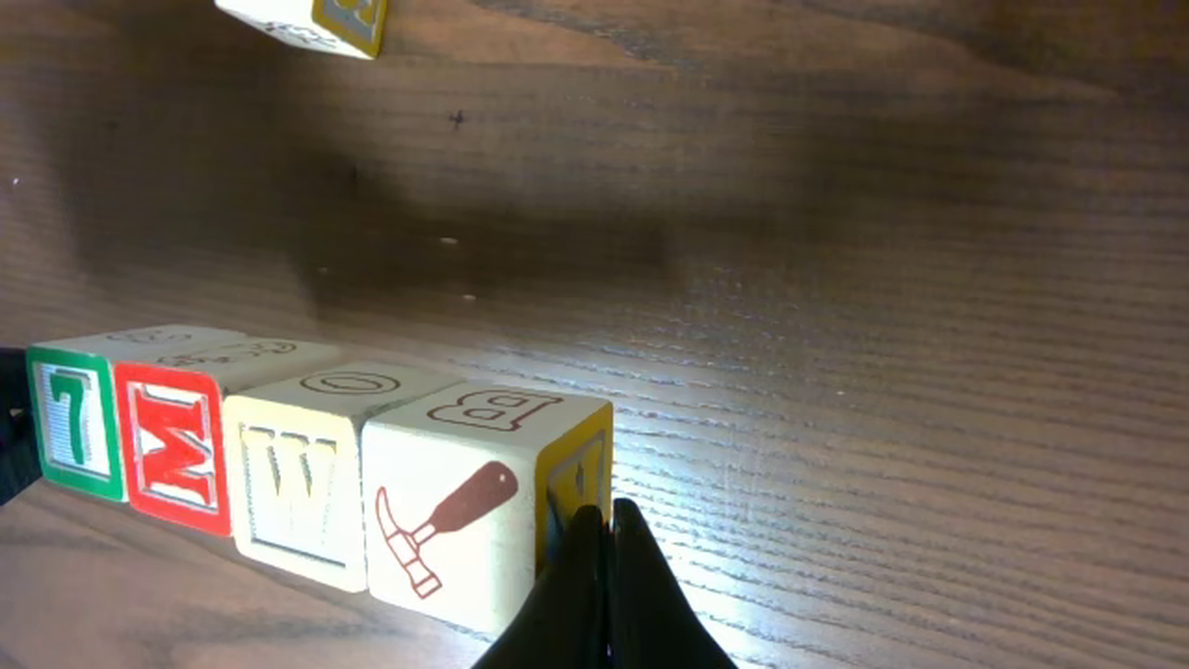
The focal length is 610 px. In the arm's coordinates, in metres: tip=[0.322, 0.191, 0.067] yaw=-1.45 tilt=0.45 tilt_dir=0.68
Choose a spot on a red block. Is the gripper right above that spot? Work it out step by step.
Red block: at (168, 398)
Where the gripper would land: (657, 442)
Error right in the picture ≈ -0.079 m
Error up in the picture ≈ 0.021 m
Picture right, in the arm's axes = (cos(yaw), sin(yaw)) = (cos(-1.45), sin(-1.45)) = (0.121, -0.993)
Picture up, in the arm's axes = (-sin(yaw), cos(yaw)) = (0.993, 0.121)
Move = error right × picture right + error up × picture up = -0.079 × (0.121, -0.993) + 0.021 × (0.993, 0.121) = (0.011, 0.081) m
Target = tip + move = (0.322, 0.191) + (0.011, 0.081) = (0.333, 0.272) m
Distance to move = √(0.011² + 0.081²) = 0.082 m
Lined up (within 0.02 m)? 0.082 ≥ 0.02, so no
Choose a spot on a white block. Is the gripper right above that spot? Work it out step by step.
White block: at (480, 452)
Where the gripper would land: (657, 442)
Error right in the picture ≈ -0.012 m
Error up in the picture ≈ 0.018 m
Picture right, in the arm's axes = (cos(yaw), sin(yaw)) = (cos(-1.45), sin(-1.45)) = (0.121, -0.993)
Picture up, in the arm's axes = (-sin(yaw), cos(yaw)) = (0.993, 0.121)
Move = error right × picture right + error up × picture up = -0.012 × (0.121, -0.993) + 0.018 × (0.993, 0.121) = (0.016, 0.014) m
Target = tip + move = (0.322, 0.191) + (0.016, 0.014) = (0.338, 0.205) m
Distance to move = √(0.016² + 0.014²) = 0.021 m
Lined up (within 0.02 m)? 0.021 ≥ 0.02, so no
